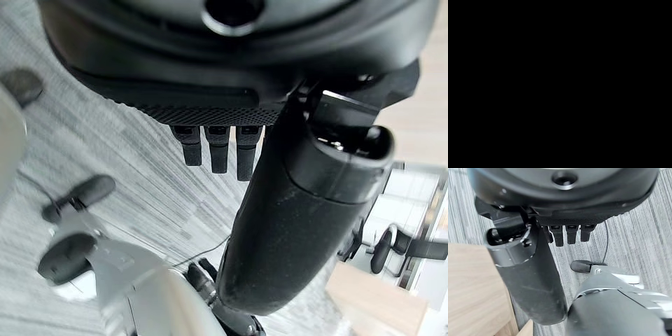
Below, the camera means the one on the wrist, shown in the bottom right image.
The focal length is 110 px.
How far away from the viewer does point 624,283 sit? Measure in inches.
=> 5 in, roughly.
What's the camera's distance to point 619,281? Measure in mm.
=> It's about 141 mm away.
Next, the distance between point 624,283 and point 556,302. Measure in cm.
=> Best guess: 10 cm.
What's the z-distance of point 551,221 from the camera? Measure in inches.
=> About 3 in from the camera.
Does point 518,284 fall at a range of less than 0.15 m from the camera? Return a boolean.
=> true
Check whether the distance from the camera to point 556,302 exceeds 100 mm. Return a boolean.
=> false
